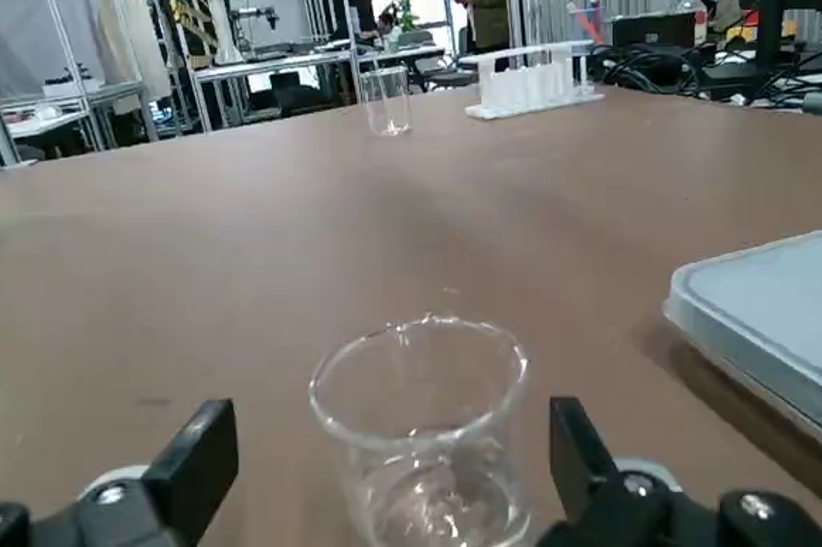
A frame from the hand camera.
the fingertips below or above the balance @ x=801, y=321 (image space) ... below
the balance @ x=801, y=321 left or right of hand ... right
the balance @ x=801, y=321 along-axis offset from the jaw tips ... 46 mm
